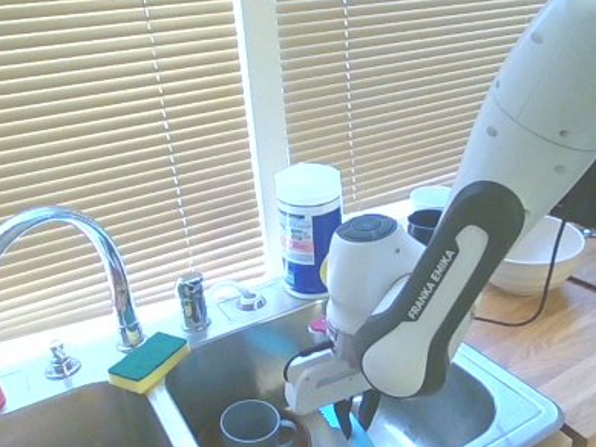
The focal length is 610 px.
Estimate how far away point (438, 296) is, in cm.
53.3
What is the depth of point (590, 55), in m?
0.434
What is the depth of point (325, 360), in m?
0.735
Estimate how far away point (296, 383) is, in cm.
72.6
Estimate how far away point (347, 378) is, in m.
0.760
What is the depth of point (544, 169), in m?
0.486
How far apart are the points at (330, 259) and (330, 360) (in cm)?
13.6
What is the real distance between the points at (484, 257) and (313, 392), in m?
0.335
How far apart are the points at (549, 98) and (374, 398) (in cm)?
50.8
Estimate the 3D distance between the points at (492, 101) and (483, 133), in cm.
2.7
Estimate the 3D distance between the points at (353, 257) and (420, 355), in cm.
14.0
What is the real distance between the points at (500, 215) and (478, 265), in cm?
4.8
